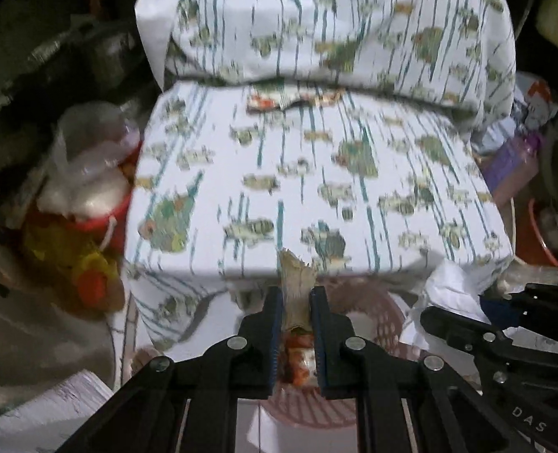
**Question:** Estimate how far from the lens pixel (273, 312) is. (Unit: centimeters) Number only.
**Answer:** 10.1

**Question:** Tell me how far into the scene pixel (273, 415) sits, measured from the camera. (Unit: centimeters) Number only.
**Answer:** 26.7

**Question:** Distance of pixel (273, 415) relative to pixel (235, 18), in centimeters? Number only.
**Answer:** 57.2

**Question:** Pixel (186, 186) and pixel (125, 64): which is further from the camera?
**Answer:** pixel (125, 64)

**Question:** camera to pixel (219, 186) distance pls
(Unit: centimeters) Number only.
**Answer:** 29.9

